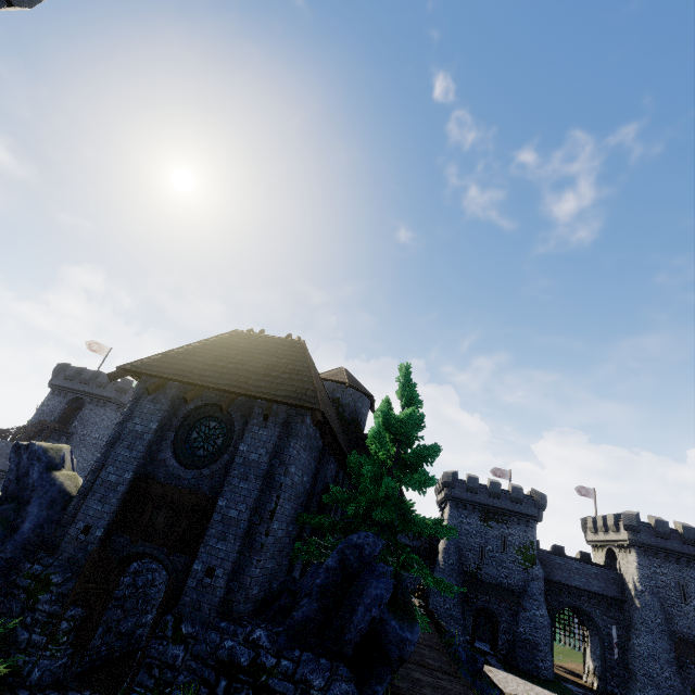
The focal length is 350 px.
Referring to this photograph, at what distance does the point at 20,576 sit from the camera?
8781 millimetres

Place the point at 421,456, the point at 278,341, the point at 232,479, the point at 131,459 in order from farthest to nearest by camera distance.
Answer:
the point at 278,341
the point at 421,456
the point at 131,459
the point at 232,479

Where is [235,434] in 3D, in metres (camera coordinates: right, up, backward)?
(-3.39, -2.64, -10.48)

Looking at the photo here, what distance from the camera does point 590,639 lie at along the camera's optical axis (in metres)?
39.3

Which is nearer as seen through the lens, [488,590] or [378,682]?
[378,682]

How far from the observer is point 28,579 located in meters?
8.69

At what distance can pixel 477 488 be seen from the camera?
42031 mm

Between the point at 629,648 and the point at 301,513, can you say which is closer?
the point at 301,513

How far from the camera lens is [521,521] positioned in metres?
40.7

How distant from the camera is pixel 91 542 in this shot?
9.20m

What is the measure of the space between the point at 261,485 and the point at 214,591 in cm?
251

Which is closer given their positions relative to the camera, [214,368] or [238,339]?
[214,368]

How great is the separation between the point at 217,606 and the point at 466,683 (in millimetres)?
7890

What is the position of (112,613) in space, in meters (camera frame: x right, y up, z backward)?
(-6.41, -7.23, -9.47)

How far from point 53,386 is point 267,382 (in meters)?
48.0

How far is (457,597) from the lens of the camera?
1470 inches

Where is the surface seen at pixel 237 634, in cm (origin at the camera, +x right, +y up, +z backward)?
(-249, -649, -786)

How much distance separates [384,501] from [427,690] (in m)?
4.59

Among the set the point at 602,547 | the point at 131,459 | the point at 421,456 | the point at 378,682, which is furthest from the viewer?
the point at 602,547

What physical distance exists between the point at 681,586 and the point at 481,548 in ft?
64.8

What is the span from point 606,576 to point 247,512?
161 ft

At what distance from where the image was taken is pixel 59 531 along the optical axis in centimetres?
962

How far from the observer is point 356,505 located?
10.7 meters
